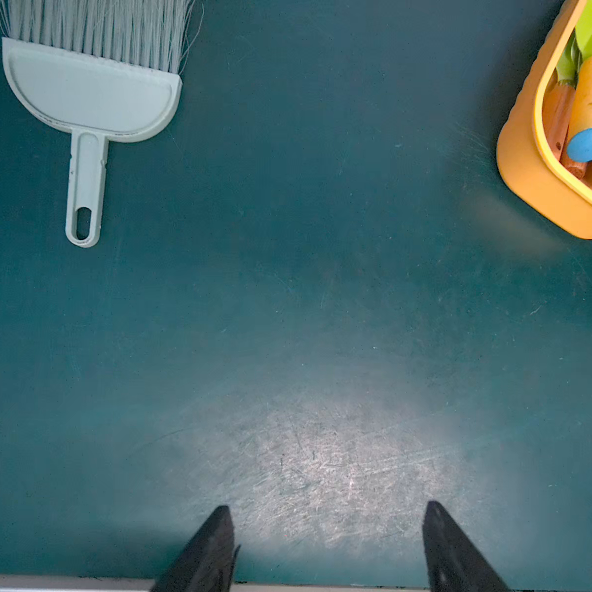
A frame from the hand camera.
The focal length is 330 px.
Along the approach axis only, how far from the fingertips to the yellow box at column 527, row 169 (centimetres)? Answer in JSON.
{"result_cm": 23.0}

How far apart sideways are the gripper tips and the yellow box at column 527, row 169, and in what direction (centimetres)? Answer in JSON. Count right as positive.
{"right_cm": 16.4}

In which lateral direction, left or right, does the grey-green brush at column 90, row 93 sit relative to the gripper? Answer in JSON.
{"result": "left"}

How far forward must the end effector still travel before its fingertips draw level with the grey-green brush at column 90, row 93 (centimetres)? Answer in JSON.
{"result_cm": 22.6}

